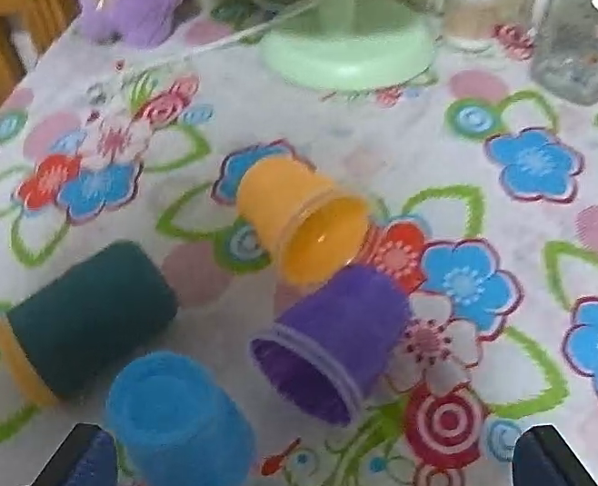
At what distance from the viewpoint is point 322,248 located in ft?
1.19

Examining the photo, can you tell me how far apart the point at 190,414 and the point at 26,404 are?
0.537 feet

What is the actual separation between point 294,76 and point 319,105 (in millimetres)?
48

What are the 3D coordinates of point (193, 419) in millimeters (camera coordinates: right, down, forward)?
(-47, 78, 237)

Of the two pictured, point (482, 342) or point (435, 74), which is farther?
point (435, 74)

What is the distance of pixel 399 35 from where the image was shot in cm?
52.0

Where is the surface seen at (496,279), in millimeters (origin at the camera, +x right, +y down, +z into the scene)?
(135, 24, 364)

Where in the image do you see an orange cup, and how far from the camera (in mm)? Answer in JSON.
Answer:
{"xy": [303, 221], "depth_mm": 349}

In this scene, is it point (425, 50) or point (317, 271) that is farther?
point (425, 50)

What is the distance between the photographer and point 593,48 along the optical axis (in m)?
0.43

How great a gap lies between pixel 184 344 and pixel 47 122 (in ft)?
1.00

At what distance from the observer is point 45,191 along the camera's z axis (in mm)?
452

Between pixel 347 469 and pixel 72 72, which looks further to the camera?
pixel 72 72

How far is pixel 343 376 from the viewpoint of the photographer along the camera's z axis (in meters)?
0.26

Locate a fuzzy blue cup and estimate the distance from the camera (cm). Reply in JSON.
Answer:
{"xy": [181, 443], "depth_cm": 23.2}

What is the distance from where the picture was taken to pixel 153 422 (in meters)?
0.24

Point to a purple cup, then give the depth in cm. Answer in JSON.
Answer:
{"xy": [333, 342], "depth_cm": 27.1}

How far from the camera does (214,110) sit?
0.50 metres

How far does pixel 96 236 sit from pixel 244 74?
8.70 inches

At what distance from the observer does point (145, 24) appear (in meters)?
0.56
